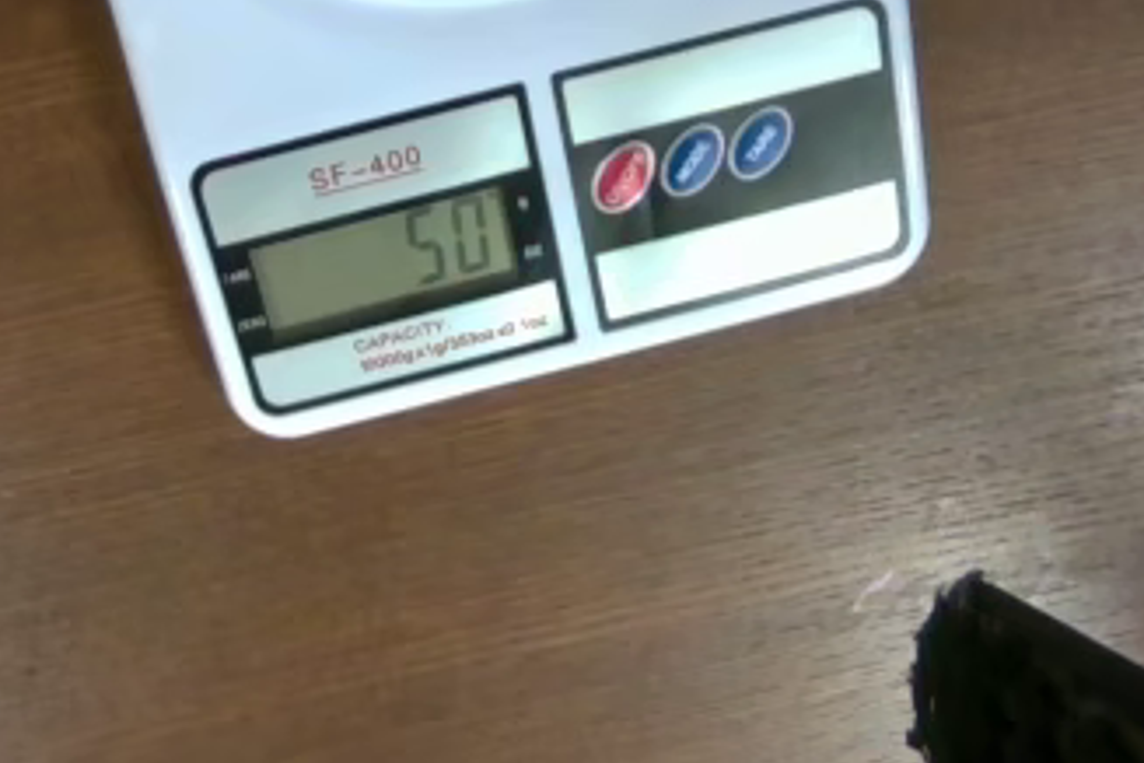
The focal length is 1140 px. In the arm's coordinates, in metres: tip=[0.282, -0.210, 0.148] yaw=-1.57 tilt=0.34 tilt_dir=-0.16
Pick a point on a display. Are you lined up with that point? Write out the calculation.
Display: pixel (425, 250)
Where the gripper would land: (366, 315)
Error right in the image ≈ 0.012 m
Error up in the image ≈ 0.014 m
Image right, in the arm's axes = (cos(yaw), sin(yaw)) = (cos(-1.57), sin(-1.57)) = (0.001, -1.000)
Image up, in the arm's axes = (-sin(yaw), cos(yaw)) = (1.000, 0.001)
Move = error right × image right + error up × image up = 0.012 × (0.001, -1.000) + 0.014 × (1.000, 0.001) = (0.014, -0.012) m
Target = tip + move = (0.282, -0.210) + (0.014, -0.012) = (0.296, -0.222) m
Distance to move = √(0.014² + (-0.012)²) = 0.018 m
Lined up (within 0.02 m)? 0.018 < 0.02, so yes
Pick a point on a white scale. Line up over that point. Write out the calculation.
White scale: pixel (526, 173)
Where the gripper would land: (366, 315)
Error right in the image ≈ 0.032 m
Error up in the image ≈ 0.029 m
Image right, in the arm's axes = (cos(yaw), sin(yaw)) = (cos(-1.57), sin(-1.57)) = (0.001, -1.000)
Image up, in the arm's axes = (-sin(yaw), cos(yaw)) = (1.000, 0.001)
Move = error right × image right + error up × image up = 0.032 × (0.001, -1.000) + 0.029 × (1.000, 0.001) = (0.029, -0.032) m
Target = tip + move = (0.282, -0.210) + (0.029, -0.032) = (0.311, -0.242) m
Distance to move = √(0.029² + (-0.032)²) = 0.043 m
Lined up already (within 0.02 m)? 0.043 ≥ 0.02, so no
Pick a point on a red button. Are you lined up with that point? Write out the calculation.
Red button: pixel (627, 173)
Where the gripper would land: (366, 315)
Error right in the image ≈ 0.053 m
Error up in the image ≈ 0.029 m
Image right, in the arm's axes = (cos(yaw), sin(yaw)) = (cos(-1.57), sin(-1.57)) = (0.001, -1.000)
Image up, in the arm's axes = (-sin(yaw), cos(yaw)) = (1.000, 0.001)
Move = error right × image right + error up × image up = 0.053 × (0.001, -1.000) + 0.029 × (1.000, 0.001) = (0.029, -0.053) m
Target = tip + move = (0.282, -0.210) + (0.029, -0.053) = (0.311, -0.263) m
Distance to move = √(0.029² + (-0.053)²) = 0.060 m
Lined up (within 0.02 m)? 0.060 ≥ 0.02, so no
